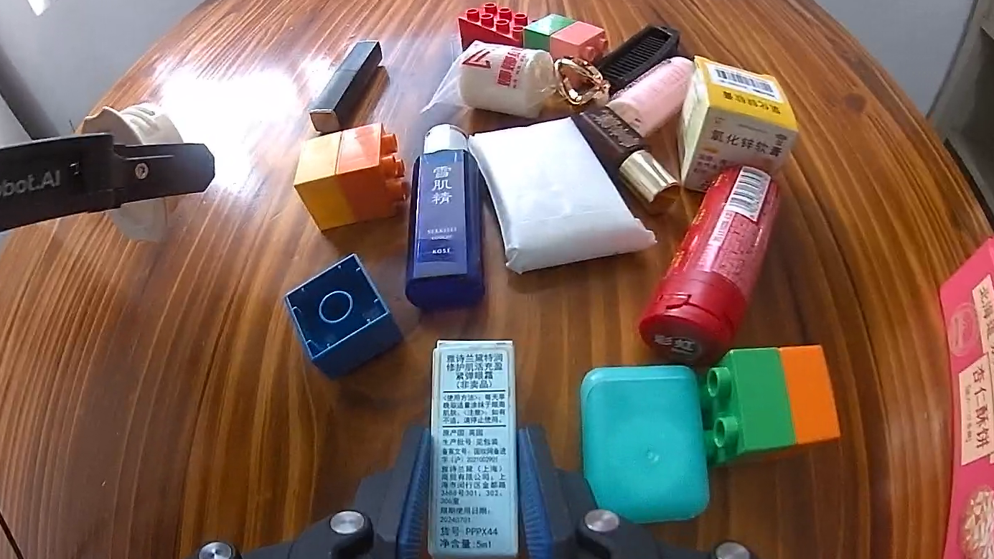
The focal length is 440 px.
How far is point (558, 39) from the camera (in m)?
0.20
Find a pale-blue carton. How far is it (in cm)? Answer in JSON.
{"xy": [474, 446], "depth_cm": 11.5}
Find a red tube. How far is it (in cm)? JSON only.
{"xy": [715, 259], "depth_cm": 13.2}
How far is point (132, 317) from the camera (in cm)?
18.9
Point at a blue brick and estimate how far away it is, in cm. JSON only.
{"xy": [344, 312], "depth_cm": 15.7}
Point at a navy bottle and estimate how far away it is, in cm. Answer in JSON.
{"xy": [444, 217], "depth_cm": 16.1}
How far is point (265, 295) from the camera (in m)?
0.18
